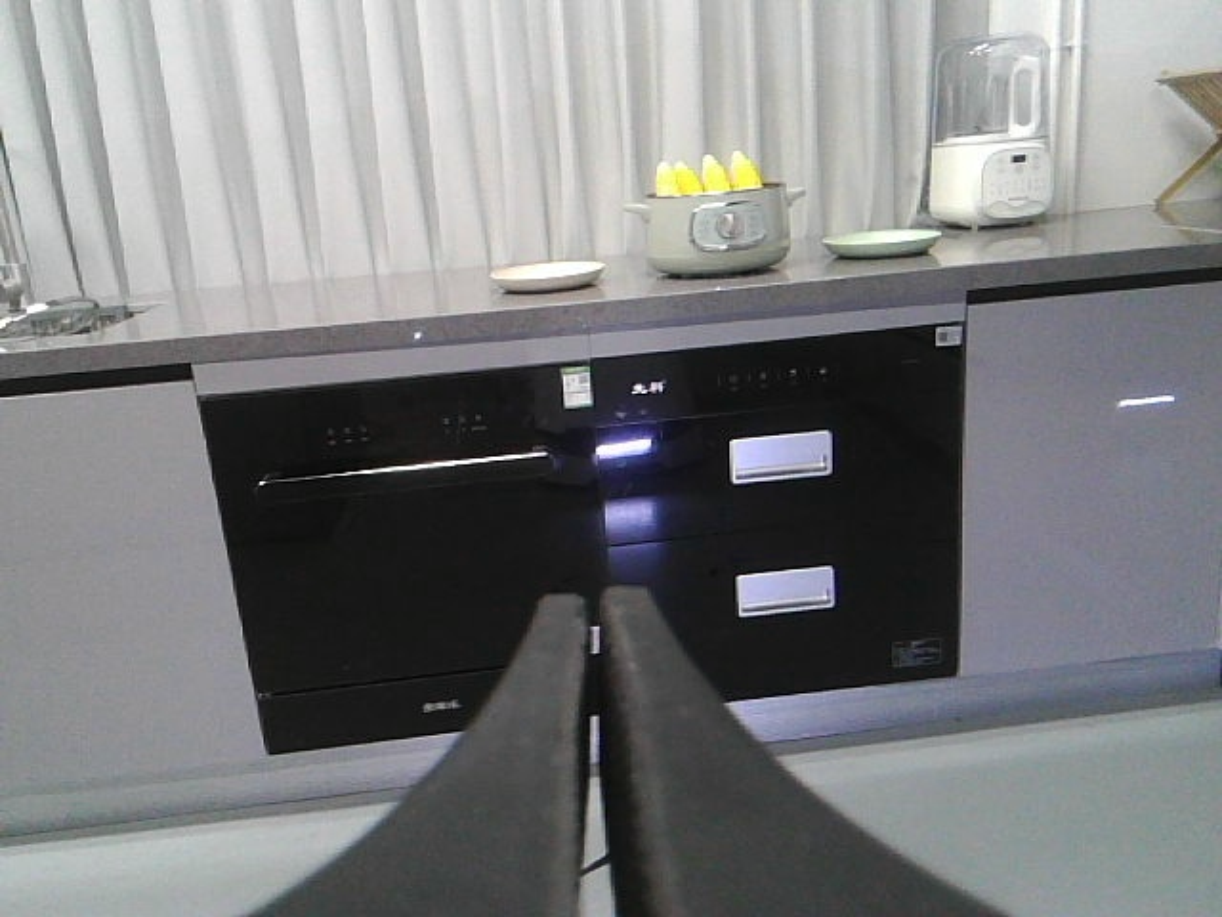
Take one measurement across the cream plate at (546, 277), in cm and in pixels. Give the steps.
Physical size ~ 17.7 cm
Opposite edges: (493, 282), (602, 273)
Size in the image = sqrt((602 - 493)**2 + (282 - 273)**2) = 109 px
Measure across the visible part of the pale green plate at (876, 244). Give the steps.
Physical size ~ 17.6 cm
Opposite edges: (826, 247), (936, 241)
Size in the image = sqrt((936 - 826)**2 + (247 - 241)**2) = 110 px
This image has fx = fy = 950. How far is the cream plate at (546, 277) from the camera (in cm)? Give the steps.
Depth = focal length * physical size / size in the image = 950 * 17.7 / 109 = 154.3 cm
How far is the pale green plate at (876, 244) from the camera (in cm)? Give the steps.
Depth = focal length * physical size / size in the image = 950 * 17.6 / 110 = 152.0 cm
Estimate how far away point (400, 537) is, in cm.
147.8
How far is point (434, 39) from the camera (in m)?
1.875
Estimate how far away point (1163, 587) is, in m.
1.609
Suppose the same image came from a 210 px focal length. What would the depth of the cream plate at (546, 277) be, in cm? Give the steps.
Depth = focal length * physical size / size in the image = 210 * 17.7 / 109 = 34.1 cm
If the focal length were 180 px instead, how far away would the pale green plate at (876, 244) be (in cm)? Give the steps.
Depth = focal length * physical size / size in the image = 180 * 17.6 / 110 = 28.8 cm
